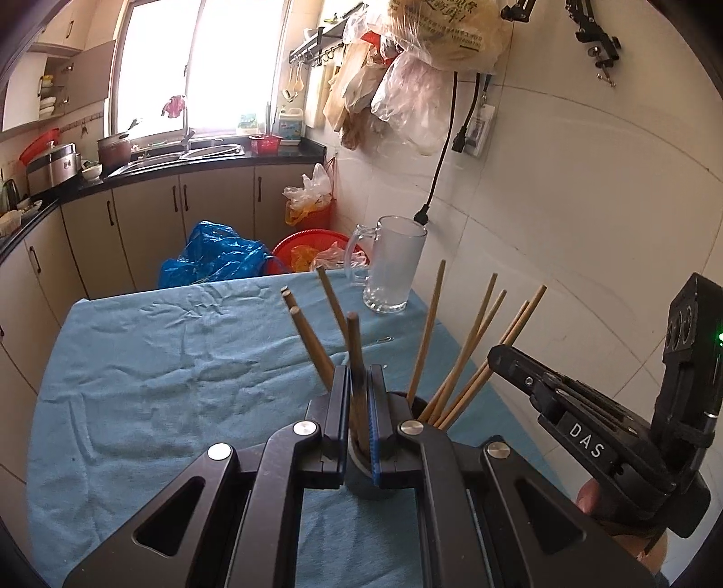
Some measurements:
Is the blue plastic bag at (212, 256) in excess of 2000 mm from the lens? No.
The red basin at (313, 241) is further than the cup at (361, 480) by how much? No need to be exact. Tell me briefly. Depth difference is 692 mm.
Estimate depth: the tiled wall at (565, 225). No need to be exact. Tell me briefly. Close to 342 mm.
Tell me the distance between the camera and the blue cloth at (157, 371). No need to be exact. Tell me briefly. It's roughly 294 mm from the lens.
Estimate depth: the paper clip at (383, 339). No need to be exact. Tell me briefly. Roughly 425 mm.
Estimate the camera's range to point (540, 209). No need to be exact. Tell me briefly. Looks like 378 mm.
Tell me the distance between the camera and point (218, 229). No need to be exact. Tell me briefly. Roughly 753 mm from the viewpoint.
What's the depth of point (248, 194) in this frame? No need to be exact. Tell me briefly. It's 1176 mm away.
